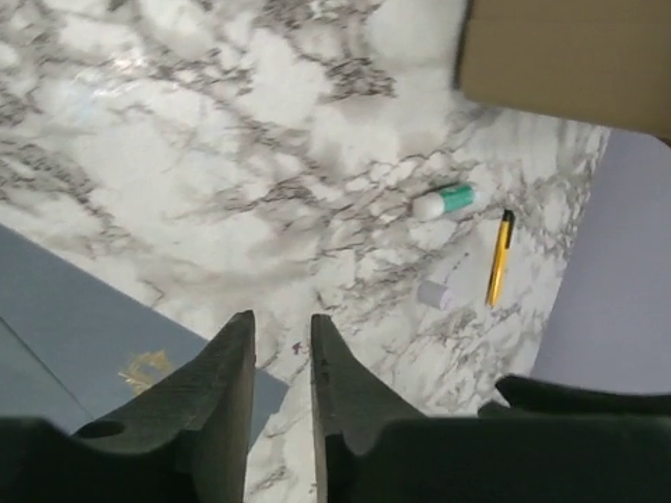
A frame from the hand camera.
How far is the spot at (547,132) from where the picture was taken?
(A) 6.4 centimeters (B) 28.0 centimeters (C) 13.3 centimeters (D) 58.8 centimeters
(D)
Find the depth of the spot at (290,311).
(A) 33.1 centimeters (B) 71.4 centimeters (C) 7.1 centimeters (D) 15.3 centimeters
(A)
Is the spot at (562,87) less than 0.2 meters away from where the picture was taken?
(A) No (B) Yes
(A)
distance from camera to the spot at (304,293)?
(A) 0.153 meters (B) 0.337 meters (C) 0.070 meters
(B)
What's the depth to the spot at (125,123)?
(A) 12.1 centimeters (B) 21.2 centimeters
(B)
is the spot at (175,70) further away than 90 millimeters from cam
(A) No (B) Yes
(B)
